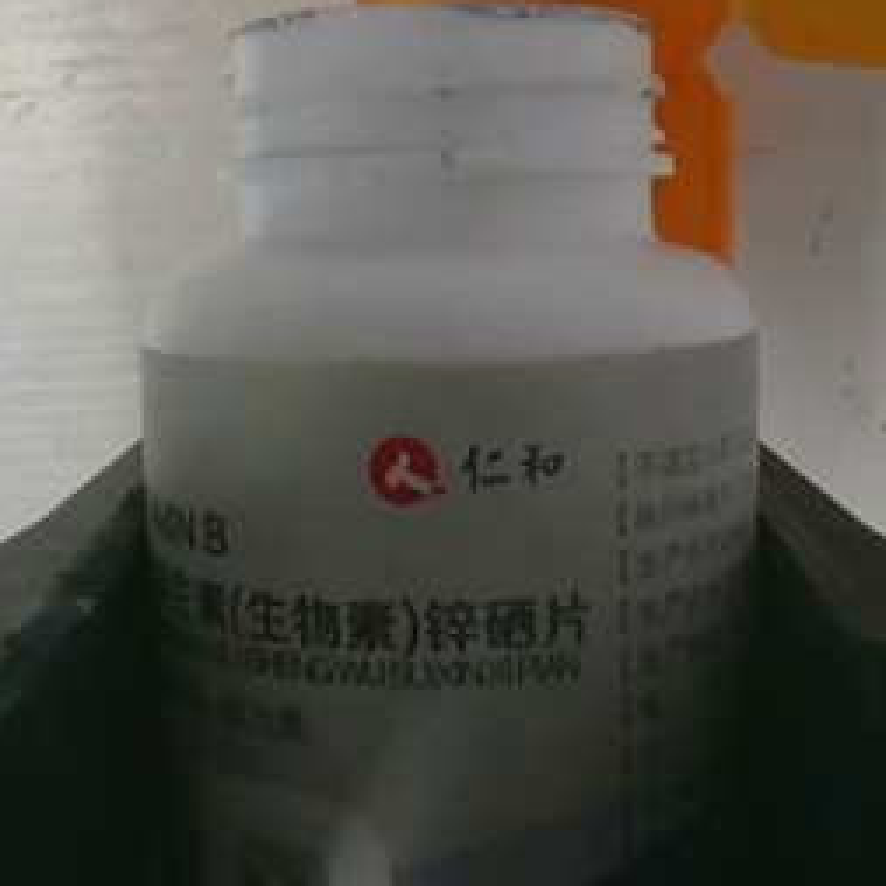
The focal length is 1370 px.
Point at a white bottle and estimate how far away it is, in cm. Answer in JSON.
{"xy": [450, 418], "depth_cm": 9.0}
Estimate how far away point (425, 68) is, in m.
0.096
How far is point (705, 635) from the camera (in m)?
0.100
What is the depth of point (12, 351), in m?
0.189
